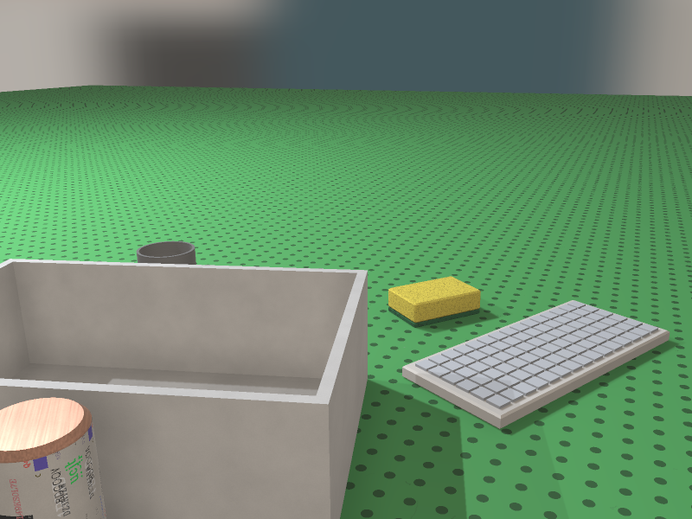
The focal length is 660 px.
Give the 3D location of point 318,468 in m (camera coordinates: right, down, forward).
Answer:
(-0.018, 0.134, 0.427)

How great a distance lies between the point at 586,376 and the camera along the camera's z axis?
2.212 feet

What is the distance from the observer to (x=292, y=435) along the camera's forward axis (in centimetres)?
42.2

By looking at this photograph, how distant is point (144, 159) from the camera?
6.798 feet

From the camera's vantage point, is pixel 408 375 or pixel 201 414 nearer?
pixel 201 414

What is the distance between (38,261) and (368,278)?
18.40 inches

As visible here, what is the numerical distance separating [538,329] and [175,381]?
0.410 metres

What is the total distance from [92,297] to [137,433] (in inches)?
11.72

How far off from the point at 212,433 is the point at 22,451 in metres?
0.112

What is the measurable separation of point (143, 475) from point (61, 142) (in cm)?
230.0

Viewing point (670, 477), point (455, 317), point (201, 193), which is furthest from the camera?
point (201, 193)

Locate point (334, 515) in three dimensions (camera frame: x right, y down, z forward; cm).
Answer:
(-0.8, 17.6, 45.7)

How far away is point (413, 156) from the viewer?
2075 millimetres

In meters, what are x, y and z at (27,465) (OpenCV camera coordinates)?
(-0.174, 0.113, 0.363)

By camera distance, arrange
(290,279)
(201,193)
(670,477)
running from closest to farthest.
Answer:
(670,477) → (290,279) → (201,193)

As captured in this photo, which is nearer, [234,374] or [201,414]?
[201,414]

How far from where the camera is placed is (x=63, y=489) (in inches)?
14.89

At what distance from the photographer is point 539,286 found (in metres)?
0.954

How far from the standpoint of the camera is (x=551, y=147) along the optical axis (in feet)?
7.356

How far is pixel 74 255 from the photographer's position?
1117mm

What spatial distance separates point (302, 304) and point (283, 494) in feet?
0.837

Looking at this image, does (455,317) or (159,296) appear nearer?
(159,296)

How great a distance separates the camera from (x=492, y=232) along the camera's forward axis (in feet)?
4.048
